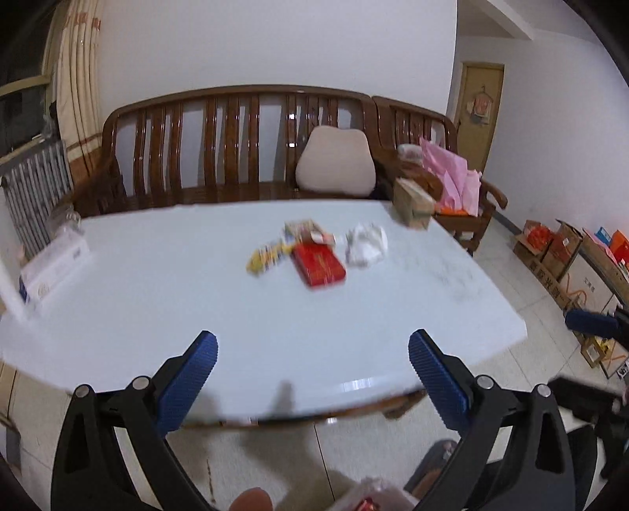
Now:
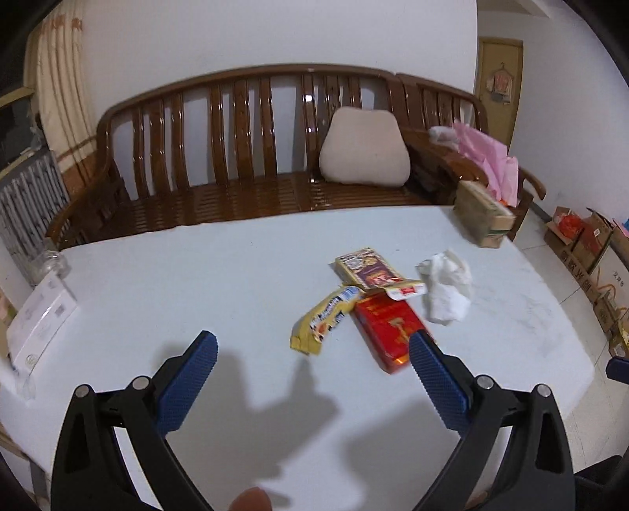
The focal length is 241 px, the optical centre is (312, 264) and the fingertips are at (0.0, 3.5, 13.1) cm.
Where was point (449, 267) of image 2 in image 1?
[366, 230]
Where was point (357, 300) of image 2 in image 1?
[294, 246]
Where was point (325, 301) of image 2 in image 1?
[272, 243]
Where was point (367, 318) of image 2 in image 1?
[299, 255]
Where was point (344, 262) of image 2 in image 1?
[290, 225]
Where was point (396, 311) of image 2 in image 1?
[318, 251]
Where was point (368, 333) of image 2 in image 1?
[300, 265]
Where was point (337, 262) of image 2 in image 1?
[286, 226]
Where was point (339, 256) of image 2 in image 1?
[287, 222]
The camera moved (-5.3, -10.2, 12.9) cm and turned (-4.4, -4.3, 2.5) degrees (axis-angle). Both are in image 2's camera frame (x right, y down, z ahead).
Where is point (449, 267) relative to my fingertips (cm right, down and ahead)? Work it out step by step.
In image 1: (366, 230)
Lens distortion: too large to triangulate
Depth by eye ≈ 28.0 cm
Right of the camera ≈ 17.9 cm
Down from the camera ≈ 0.4 cm
From the fingertips = (right, down, depth) - fingertips = (17.9, 0.4, 28.0) - (0.0, 3.5, 13.1) = (17.9, -3.1, 14.9) cm
If I closed now, would that point be between the fingertips? no
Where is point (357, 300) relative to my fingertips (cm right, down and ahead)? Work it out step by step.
In image 1: (294, 246)
Lens distortion: small
Corrected for the turn = (294, 246) rotated by (4.4, 4.3, -2.5) degrees = (311, 228)
Disparity in y = 228 - 300 = -72 px
Pixels from centre = 228 - 264 = -36 px
Depth = (focal length · move down - pixels from centre · move ahead) / disparity = (241 · (-10.2) - (-36) · 12.9) / (-72) = (-2458.2 - (-464.4)) / (-72) = -1993.8 / (-72) = 27.7 cm
Right of the camera = (x - centre x) · depth / focal length = (357 - 312) · 27.7 / 241 = 5.2 cm
Down from the camera = (y - centre y) · depth / focal length = (300 - 264) · 27.7 / 241 = 4.1 cm
From the fingertips = (right, down, depth) - fingertips = (5.2, 4.1, 27.7) - (0.0, 3.5, 13.1) = (5.2, 0.6, 14.6) cm
If I closed now, would that point be between the fingertips? no
